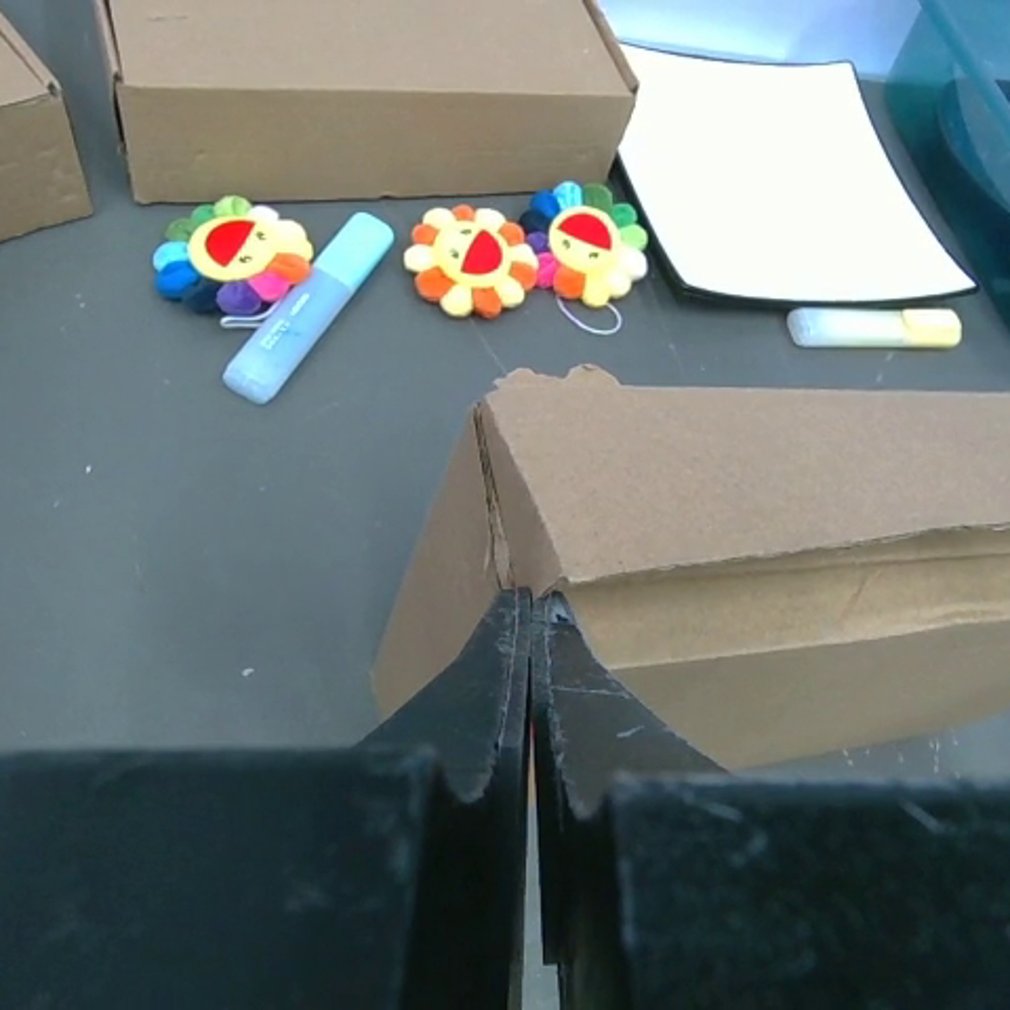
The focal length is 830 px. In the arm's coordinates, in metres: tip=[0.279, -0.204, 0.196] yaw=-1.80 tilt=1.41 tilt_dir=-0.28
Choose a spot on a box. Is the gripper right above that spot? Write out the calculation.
Box: at (266, 99)
Where the gripper would land: (531, 612)
Error right in the image ≈ -0.092 m
Error up in the image ≈ 0.287 m
Image right, in the arm's axes = (cos(yaw), sin(yaw)) = (cos(-1.80), sin(-1.80)) = (-0.227, -0.974)
Image up, in the arm's axes = (-sin(yaw), cos(yaw)) = (0.974, -0.227)
Move = error right × image right + error up × image up = -0.092 × (-0.227, -0.974) + 0.287 × (0.974, -0.227) = (0.300, 0.024) m
Target = tip + move = (0.279, -0.204) + (0.300, 0.024) = (0.579, -0.180) m
Length of the move = √(0.300² + 0.024²) = 0.301 m
Lined up (within 0.02 m)? 0.301 ≥ 0.02, so no
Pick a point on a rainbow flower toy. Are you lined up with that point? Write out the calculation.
Rainbow flower toy: at (232, 257)
Where the gripper would land: (531, 612)
Error right in the image ≈ -0.096 m
Error up in the image ≈ 0.226 m
Image right, in the arm's axes = (cos(yaw), sin(yaw)) = (cos(-1.80), sin(-1.80)) = (-0.227, -0.974)
Image up, in the arm's axes = (-sin(yaw), cos(yaw)) = (0.974, -0.227)
Move = error right × image right + error up × image up = -0.096 × (-0.227, -0.974) + 0.226 × (0.974, -0.227) = (0.242, 0.042) m
Target = tip + move = (0.279, -0.204) + (0.242, 0.042) = (0.521, -0.162) m
Length of the move = √(0.242² + 0.042²) = 0.246 m
Lined up (within 0.02 m)? 0.246 ≥ 0.02, so no
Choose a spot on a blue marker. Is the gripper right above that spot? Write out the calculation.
Blue marker: at (289, 335)
Where the gripper would land: (531, 612)
Error right in the image ≈ -0.065 m
Error up in the image ≈ 0.191 m
Image right, in the arm's axes = (cos(yaw), sin(yaw)) = (cos(-1.80), sin(-1.80)) = (-0.227, -0.974)
Image up, in the arm's axes = (-sin(yaw), cos(yaw)) = (0.974, -0.227)
Move = error right × image right + error up × image up = -0.065 × (-0.227, -0.974) + 0.191 × (0.974, -0.227) = (0.201, 0.020) m
Target = tip + move = (0.279, -0.204) + (0.201, 0.020) = (0.480, -0.184) m
Length of the move = √(0.201² + 0.020²) = 0.202 m
Lined up (within 0.02 m)? 0.202 ≥ 0.02, so no
